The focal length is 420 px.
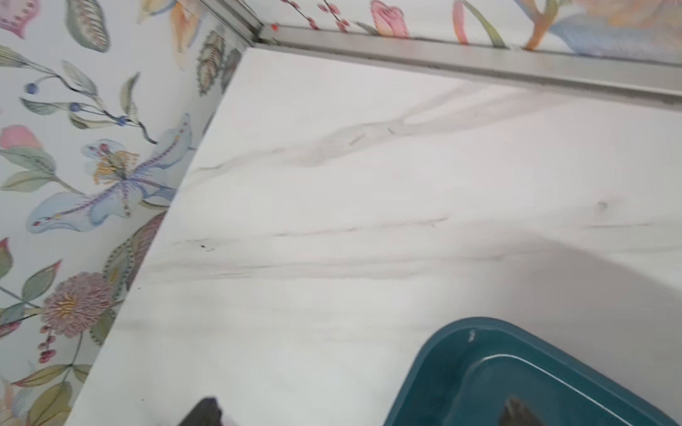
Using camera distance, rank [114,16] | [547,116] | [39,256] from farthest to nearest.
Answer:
[39,256], [114,16], [547,116]

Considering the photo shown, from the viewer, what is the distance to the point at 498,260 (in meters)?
0.329

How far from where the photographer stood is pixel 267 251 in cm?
47.5

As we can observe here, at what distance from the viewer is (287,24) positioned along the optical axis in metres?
0.600

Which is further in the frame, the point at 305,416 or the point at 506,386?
the point at 305,416

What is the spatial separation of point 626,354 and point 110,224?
62.5cm

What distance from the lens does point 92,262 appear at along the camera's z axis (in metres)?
0.619

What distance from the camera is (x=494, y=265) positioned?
1.083ft

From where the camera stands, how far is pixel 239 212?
1.703 ft

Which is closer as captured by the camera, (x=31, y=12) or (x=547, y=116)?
(x=547, y=116)

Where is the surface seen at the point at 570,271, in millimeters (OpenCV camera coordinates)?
(165, 38, 298)

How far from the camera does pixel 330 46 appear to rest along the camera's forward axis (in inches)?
20.99

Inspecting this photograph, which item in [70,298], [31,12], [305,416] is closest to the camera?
[305,416]

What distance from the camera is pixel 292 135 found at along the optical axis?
1.658ft

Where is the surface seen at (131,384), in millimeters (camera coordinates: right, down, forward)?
(-256, 194, 543)

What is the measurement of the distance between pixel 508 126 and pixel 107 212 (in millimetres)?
543

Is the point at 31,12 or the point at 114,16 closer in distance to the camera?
the point at 31,12

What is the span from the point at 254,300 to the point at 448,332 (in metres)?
0.252

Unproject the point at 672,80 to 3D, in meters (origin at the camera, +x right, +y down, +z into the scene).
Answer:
(0.250, -0.094, 0.301)

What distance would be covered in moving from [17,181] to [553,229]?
1.943 ft

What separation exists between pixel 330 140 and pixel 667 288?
1.061 feet

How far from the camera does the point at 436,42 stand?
0.448m

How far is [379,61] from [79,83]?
0.377 metres
